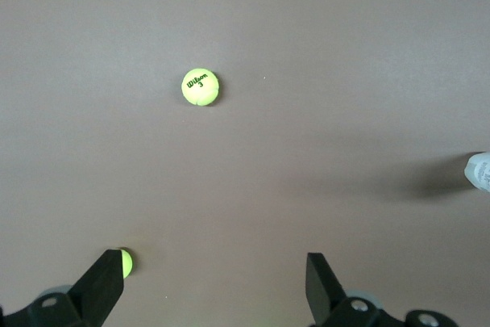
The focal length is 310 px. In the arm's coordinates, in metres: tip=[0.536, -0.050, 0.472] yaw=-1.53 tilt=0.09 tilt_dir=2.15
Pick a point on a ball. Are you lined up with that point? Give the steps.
Ball: at (201, 87)
Where the gripper would land: (248, 150)
Error right in the picture ≈ -0.081 m
Error up in the picture ≈ 0.123 m
Picture right, in the arm's axes = (cos(yaw), sin(yaw)) = (cos(-1.53), sin(-1.53)) = (0.041, -0.999)
Picture up, in the arm's axes = (-sin(yaw), cos(yaw)) = (0.999, 0.041)
Move = error right * picture right + error up * picture up = -0.081 * (0.041, -0.999) + 0.123 * (0.999, 0.041) = (0.120, 0.086) m
Target = tip + move = (0.536, -0.050) + (0.120, 0.086) = (0.656, 0.036) m
Length of the move = sqrt(0.120^2 + 0.086^2) = 0.148 m
Lined up (within 0.02 m)? 0.148 >= 0.02, so no
